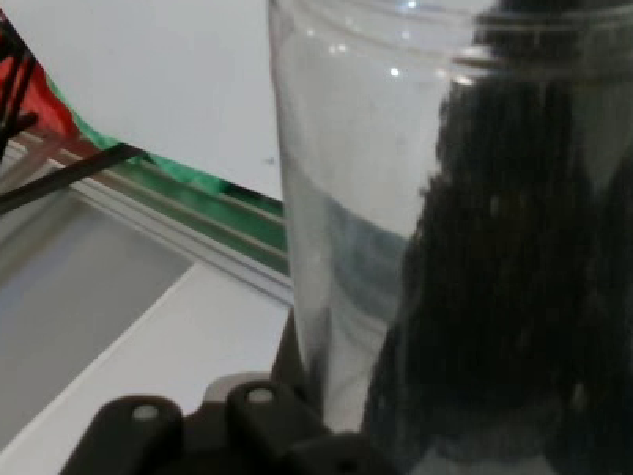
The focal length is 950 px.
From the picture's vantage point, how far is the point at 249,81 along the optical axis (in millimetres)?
511

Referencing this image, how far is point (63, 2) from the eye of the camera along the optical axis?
0.624 meters

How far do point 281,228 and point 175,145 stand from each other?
0.159 meters

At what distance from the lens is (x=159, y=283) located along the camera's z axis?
944 millimetres

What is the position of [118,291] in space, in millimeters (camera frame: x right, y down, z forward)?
(-201, 56, 965)

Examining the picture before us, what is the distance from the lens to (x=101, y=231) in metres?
1.058

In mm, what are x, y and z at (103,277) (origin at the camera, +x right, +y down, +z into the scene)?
(-224, 42, 996)

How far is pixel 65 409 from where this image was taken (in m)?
0.872

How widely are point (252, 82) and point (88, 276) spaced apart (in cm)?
55.6

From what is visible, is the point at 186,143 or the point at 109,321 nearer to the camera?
the point at 186,143

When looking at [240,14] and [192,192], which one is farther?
[192,192]

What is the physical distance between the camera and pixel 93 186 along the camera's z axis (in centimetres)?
102.6

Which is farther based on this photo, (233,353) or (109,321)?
(109,321)

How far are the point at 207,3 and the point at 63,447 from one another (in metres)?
0.498

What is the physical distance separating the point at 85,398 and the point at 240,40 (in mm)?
490

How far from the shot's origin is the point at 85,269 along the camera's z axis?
3.348ft

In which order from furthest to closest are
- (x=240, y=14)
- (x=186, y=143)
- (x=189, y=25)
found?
(x=186, y=143)
(x=189, y=25)
(x=240, y=14)

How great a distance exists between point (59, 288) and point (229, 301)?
24.3cm

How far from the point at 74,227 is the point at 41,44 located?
0.391 metres

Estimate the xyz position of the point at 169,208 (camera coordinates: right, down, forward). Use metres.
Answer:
(-0.142, -0.028, 0.910)

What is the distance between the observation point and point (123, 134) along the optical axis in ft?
2.434

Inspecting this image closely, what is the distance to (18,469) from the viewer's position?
2.769 ft

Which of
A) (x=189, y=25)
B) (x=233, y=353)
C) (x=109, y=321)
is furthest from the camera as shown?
(x=109, y=321)
